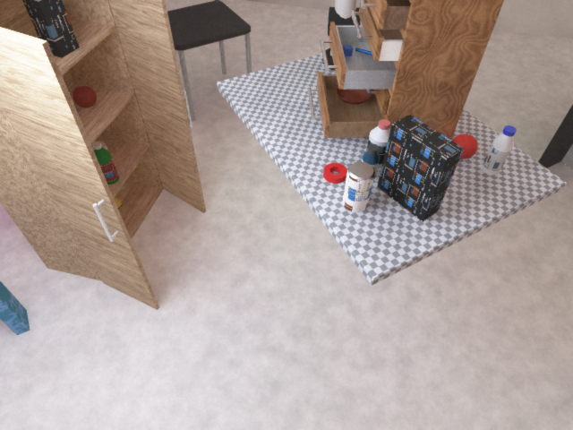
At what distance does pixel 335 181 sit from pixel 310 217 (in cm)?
84.0

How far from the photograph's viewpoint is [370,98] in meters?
1.410

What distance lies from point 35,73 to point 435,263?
1.577 m

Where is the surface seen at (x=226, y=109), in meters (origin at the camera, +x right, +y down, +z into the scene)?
(-0.357, -0.632, 2.558)

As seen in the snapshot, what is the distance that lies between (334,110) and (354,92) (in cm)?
12.3

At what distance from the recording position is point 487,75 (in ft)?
9.343

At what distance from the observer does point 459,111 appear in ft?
3.892

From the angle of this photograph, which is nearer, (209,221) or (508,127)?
(508,127)

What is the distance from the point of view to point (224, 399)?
144.6cm

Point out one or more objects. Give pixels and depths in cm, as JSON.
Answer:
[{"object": "bowl", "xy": [353, 96], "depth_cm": 140.9}]

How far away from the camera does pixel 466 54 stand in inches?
41.66

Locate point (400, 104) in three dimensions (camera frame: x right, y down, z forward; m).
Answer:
(0.311, -0.301, 1.161)

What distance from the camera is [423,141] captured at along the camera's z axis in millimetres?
959

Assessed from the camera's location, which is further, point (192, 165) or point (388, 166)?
point (192, 165)

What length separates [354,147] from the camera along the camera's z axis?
50.13 inches

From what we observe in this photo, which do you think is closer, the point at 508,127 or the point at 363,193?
the point at 363,193

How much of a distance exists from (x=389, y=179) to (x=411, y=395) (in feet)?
2.662

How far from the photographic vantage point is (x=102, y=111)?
161.0cm
